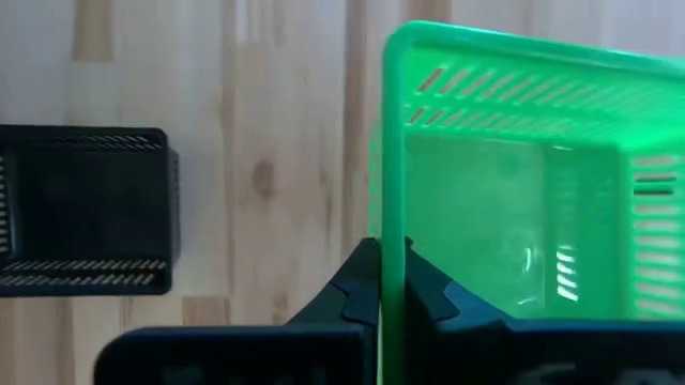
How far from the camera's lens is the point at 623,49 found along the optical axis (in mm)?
295

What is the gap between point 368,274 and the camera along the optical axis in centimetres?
7.8

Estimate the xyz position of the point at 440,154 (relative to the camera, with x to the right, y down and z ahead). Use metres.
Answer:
(0.045, -0.019, 0.169)

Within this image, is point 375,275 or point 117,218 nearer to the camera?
point 375,275

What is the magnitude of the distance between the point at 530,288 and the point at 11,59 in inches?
15.50

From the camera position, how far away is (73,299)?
0.281 metres

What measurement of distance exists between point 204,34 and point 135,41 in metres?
0.054

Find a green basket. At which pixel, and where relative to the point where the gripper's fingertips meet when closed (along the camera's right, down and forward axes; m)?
(514, 181), offset (0.075, -0.025, 0.068)

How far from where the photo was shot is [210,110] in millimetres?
276

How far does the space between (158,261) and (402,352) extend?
0.836 feet

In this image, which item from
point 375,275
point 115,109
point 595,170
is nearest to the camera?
point 375,275

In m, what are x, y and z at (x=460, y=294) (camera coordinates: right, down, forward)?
(0.023, 0.020, 0.070)

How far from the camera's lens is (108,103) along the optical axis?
27.0cm

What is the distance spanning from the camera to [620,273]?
7.34 inches

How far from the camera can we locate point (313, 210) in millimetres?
289

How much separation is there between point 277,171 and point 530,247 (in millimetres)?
190

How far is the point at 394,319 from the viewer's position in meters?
0.080

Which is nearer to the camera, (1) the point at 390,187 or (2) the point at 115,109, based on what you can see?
(1) the point at 390,187
